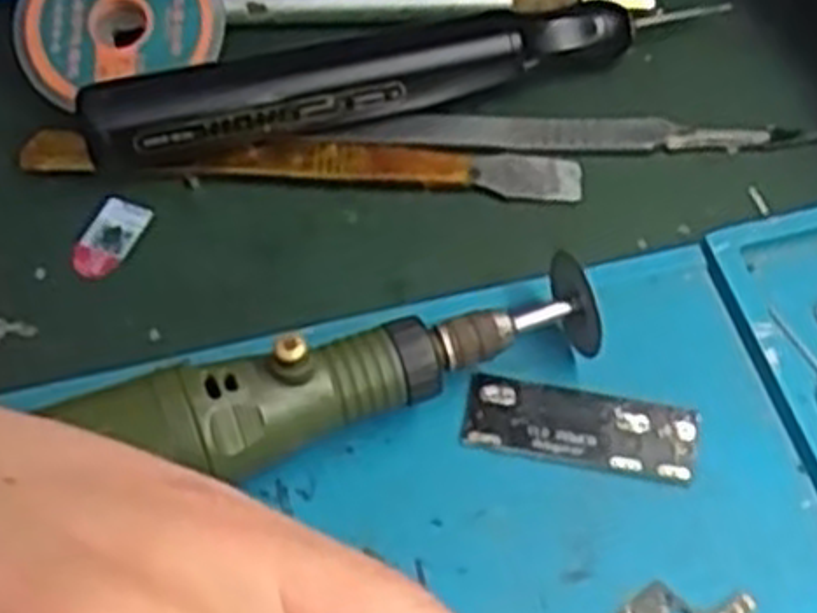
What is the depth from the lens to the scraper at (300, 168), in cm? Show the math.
Edges: (23, 147), (581, 179)
Real size parallel to the image plane ≈ 12.2 cm
Apparent size = √((581 − 23)² + (179 − 147)²) = 559 px
Focal length ≈ 1270 px
Distance from the camera = focal length × real size / apparent size = 1270 × 12.2 / 559 = 27.7 cm
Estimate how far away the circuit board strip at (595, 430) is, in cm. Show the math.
Edges: (466, 408), (697, 450)
Real size parallel to the image plane ≈ 4.5 cm
Apparent size = √((697 − 466)² + (450 − 408)²) = 235 px
Distance from the camera = focal length × real size / apparent size = 1270 × 4.5 / 235 = 24.3 cm
